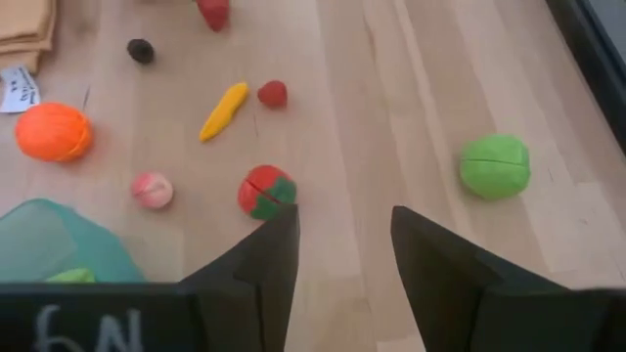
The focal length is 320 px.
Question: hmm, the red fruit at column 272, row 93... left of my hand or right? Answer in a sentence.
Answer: The lateral correction needed for the red fruit at column 272, row 93 is to the left.

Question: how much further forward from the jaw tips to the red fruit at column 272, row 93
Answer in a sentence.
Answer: To be level with the red fruit at column 272, row 93, the gripper must still advance 0.197 m.

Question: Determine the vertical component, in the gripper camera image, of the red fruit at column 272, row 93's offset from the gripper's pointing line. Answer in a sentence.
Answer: Seen from the wrist camera, the red fruit at column 272, row 93 sits off the gripper axis vertically, at 0.023 m up.

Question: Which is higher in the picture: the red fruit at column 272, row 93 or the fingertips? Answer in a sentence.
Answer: The red fruit at column 272, row 93 is higher in the picture.

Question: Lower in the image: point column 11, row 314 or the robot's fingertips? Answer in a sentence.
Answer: In the image, point column 11, row 314 appears lower than the robot's fingertips.

